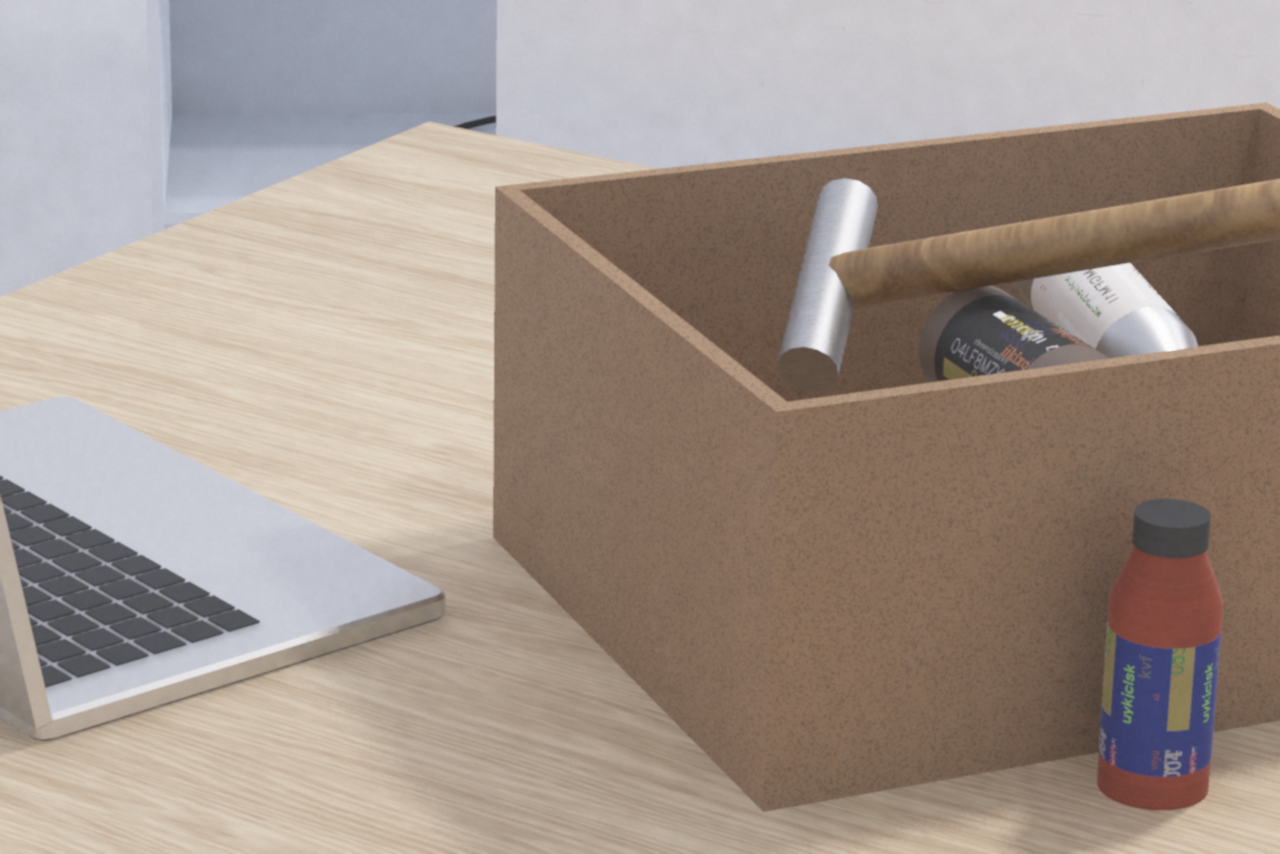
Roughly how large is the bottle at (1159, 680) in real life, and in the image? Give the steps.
Actual size ≈ 12.5 cm
Endpoints: (1150, 809), (1173, 499)
Size in the image = sqrt((1173 - 1150)^2 + (809 - 499)^2) = 311 px
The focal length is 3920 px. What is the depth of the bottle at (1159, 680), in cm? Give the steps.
Depth = focal length * actual size / size in the image = 3920 * 12.5 / 311 = 157.6 cm
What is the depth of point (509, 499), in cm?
178.4
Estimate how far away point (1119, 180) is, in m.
1.87
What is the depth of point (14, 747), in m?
1.60
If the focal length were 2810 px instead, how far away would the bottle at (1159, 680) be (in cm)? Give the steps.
Depth = focal length * actual size / size in the image = 2810 * 12.5 / 311 = 112.9 cm
